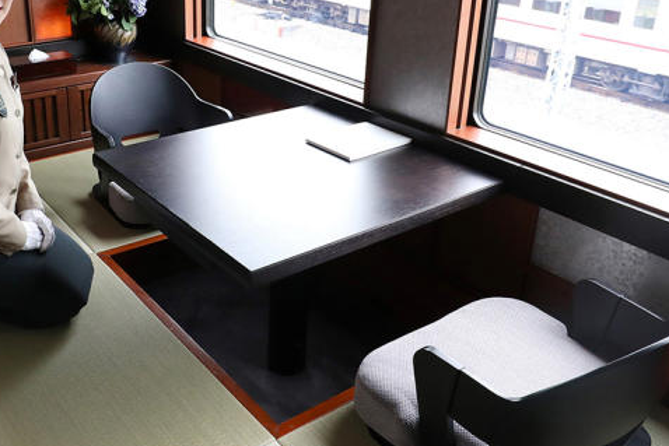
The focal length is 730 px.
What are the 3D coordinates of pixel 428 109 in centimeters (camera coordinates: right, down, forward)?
(38, -47, 299)

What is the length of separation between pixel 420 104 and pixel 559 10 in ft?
2.11

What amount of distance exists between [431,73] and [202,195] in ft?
3.68

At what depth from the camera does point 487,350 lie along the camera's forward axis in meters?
2.19

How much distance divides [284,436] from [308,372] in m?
0.72

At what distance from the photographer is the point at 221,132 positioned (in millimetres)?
2980

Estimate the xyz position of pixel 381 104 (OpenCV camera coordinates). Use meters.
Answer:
(0.20, -0.53, 3.21)

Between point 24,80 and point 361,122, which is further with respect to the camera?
point 24,80

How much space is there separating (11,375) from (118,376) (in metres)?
0.34

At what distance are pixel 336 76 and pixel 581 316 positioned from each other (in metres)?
1.86

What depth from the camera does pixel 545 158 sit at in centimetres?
273

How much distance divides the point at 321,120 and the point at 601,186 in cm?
122

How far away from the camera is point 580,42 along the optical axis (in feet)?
8.71

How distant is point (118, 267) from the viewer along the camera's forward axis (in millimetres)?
2944

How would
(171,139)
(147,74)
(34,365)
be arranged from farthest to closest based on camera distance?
(147,74) > (171,139) > (34,365)

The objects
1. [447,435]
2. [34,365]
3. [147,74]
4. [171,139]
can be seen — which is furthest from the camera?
[147,74]

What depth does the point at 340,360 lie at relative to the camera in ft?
9.89

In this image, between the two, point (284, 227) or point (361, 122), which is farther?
point (361, 122)

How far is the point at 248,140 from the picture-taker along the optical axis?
2906 mm

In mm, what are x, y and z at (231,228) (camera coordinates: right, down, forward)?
(-314, 14, 2176)

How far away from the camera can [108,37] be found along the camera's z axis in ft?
14.0

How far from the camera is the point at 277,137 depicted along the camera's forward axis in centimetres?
297

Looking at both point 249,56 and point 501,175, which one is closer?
point 501,175
